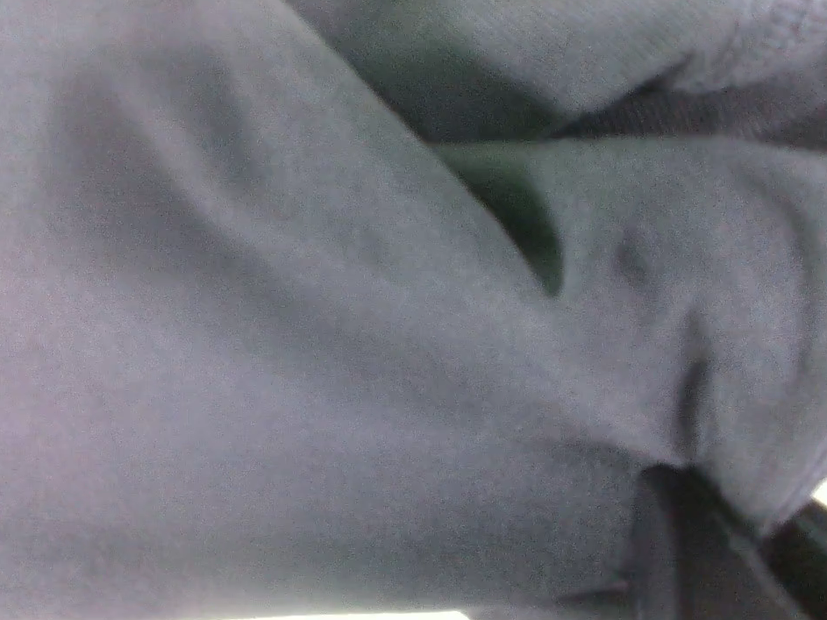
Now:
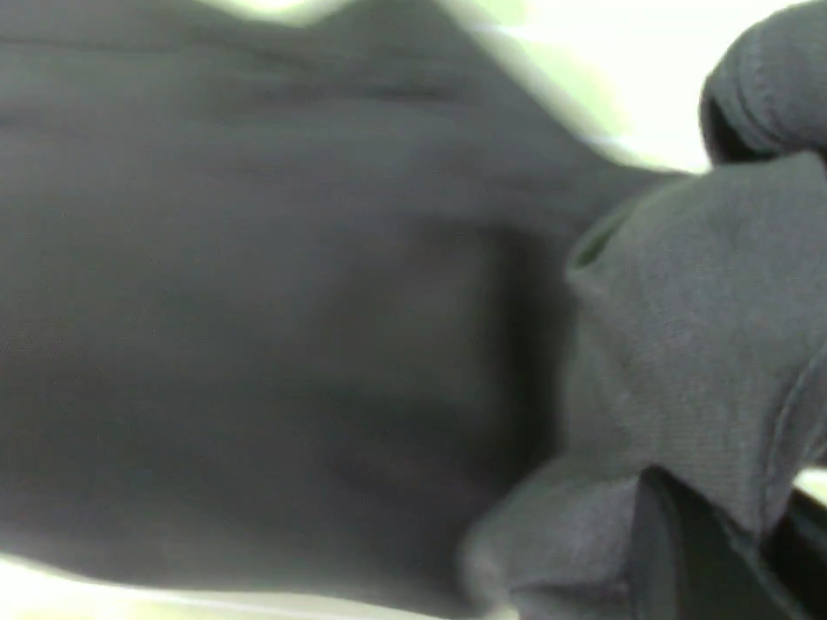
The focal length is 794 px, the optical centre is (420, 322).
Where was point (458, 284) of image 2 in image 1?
out of view
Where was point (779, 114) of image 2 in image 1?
moved
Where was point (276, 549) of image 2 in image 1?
out of view
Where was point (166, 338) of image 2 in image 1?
out of view
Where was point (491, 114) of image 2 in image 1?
out of view
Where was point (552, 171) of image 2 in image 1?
out of view
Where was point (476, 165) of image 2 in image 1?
out of view
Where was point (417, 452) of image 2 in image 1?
out of view
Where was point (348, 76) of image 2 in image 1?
out of view
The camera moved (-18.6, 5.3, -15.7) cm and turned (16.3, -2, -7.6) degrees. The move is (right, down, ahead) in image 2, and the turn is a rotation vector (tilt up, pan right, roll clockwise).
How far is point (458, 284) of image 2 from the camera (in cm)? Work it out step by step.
In image 1: out of view, so can't triangulate
Depth ~ 29.6 cm
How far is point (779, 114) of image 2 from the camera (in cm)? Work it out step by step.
In image 1: it moved, so can't triangulate
Depth ~ 11.8 cm
